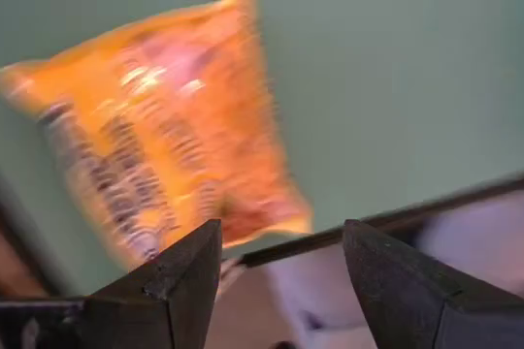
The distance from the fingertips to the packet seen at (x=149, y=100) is 10.7 cm.
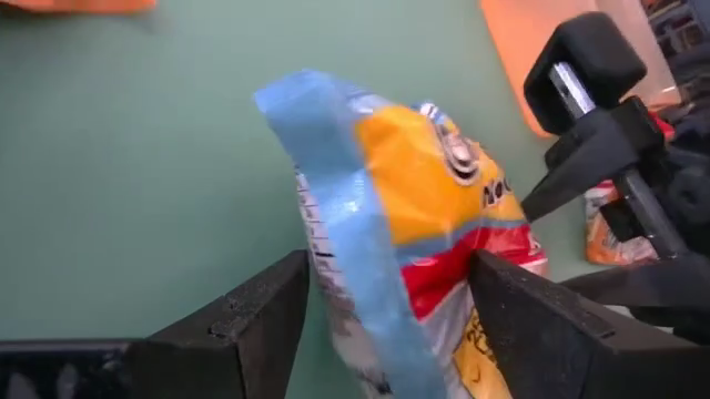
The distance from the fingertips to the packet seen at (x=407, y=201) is 2.9 cm.
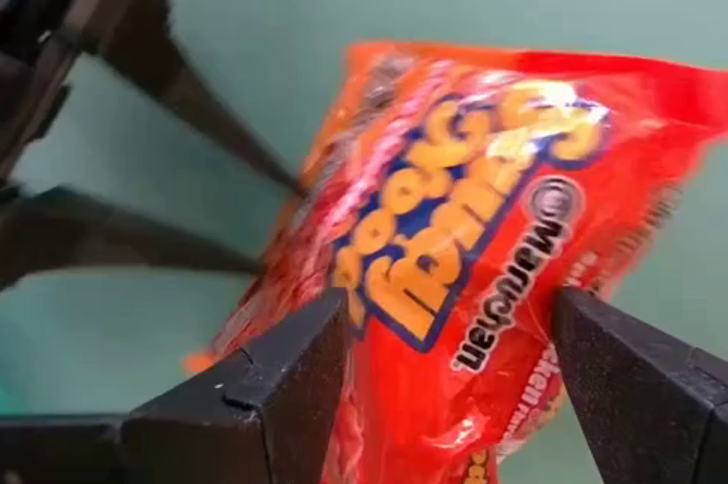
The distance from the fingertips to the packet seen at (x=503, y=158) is 3.8 cm.
